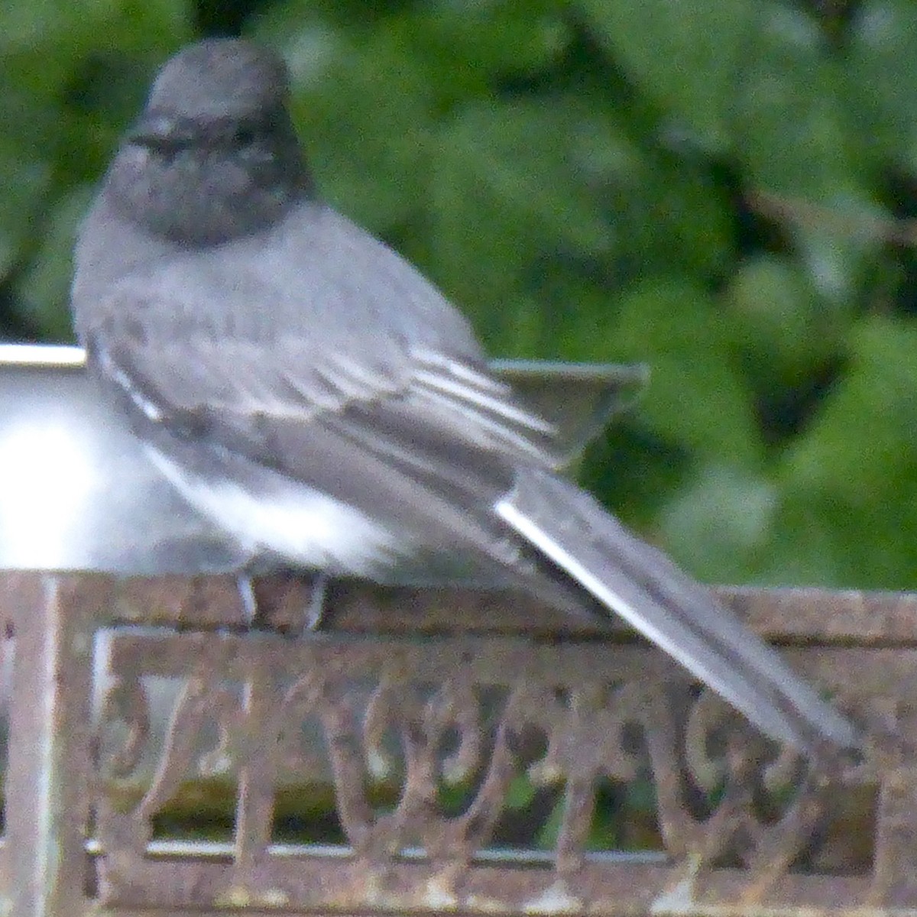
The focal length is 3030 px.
Let me know whether the bird exceeds 69 millimetres in width. Return a boolean. Answer: False
From the camera, how far is the bird? Give it in mm. Digits only. Answer: 481
